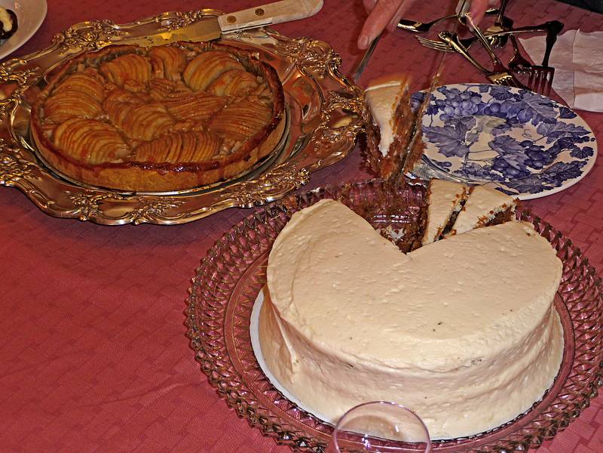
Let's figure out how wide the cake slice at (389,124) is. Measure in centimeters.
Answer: approx. 5 centimeters
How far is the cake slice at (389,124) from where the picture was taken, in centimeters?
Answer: approx. 100 centimeters
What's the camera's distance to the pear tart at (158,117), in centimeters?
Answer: approx. 108 centimeters
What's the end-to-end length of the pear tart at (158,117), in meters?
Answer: approx. 0.25 meters
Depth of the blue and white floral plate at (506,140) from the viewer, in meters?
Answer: approx. 1.09 meters
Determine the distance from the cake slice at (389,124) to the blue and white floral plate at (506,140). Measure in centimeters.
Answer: approx. 15 centimeters
